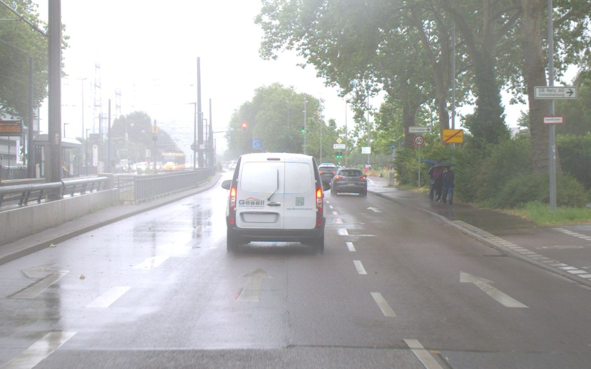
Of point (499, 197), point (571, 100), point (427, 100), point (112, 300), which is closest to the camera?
point (112, 300)

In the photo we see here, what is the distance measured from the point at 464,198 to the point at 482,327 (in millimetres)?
37179

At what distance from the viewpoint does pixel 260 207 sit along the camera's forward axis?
2187 centimetres

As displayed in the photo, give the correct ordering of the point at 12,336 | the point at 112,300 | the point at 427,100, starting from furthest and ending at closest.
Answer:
the point at 427,100 > the point at 112,300 > the point at 12,336

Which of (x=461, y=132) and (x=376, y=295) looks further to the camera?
(x=461, y=132)

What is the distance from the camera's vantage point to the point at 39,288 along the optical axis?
15.6m

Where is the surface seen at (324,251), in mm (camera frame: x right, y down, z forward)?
(499, 1148, 22169)

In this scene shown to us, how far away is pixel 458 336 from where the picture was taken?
462 inches

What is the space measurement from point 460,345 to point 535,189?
29580 millimetres

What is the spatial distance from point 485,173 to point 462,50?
14.0 m

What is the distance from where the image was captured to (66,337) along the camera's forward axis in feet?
36.2

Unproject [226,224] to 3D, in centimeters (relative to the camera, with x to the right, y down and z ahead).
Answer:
(-117, 67, 2185)

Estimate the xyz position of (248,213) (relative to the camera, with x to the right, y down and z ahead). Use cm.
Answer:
(-79, 50, 2185)

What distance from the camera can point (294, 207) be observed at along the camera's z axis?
21851 millimetres

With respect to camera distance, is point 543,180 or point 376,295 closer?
point 376,295

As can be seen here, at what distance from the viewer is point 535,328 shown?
41.7 ft

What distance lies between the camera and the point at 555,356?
1076 cm

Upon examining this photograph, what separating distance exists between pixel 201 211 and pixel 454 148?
119 ft

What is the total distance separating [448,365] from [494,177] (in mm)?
35290

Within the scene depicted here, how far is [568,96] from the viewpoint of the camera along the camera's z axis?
36.6 metres

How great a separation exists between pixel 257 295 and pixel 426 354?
11456 mm

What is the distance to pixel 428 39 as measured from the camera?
212 feet

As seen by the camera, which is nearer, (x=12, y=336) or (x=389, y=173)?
(x=12, y=336)
